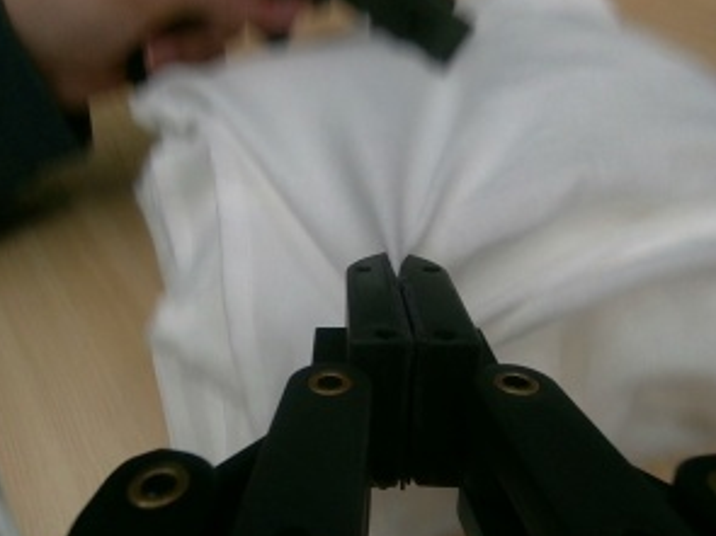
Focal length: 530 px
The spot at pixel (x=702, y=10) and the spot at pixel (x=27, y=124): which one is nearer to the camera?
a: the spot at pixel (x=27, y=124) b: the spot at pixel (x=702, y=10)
a

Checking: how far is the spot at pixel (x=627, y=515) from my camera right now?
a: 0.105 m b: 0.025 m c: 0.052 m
c

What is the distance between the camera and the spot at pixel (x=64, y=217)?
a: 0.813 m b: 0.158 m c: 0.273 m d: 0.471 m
c

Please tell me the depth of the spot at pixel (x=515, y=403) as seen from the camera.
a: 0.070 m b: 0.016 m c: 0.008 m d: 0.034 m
a

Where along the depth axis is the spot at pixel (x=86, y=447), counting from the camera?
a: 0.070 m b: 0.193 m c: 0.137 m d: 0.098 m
b

